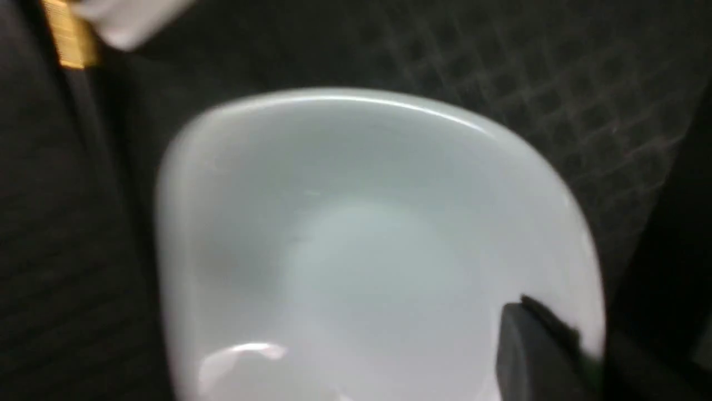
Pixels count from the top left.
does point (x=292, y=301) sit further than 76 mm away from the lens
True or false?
True.
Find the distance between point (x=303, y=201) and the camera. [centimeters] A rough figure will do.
Roughly 15 cm.
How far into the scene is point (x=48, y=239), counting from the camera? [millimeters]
Close to 155 mm.
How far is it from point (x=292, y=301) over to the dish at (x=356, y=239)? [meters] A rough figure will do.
They're about 0.03 m apart.
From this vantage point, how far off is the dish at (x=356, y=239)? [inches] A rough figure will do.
It's roughly 6 in from the lens.
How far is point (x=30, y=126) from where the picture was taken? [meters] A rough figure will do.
That's 0.15 m.
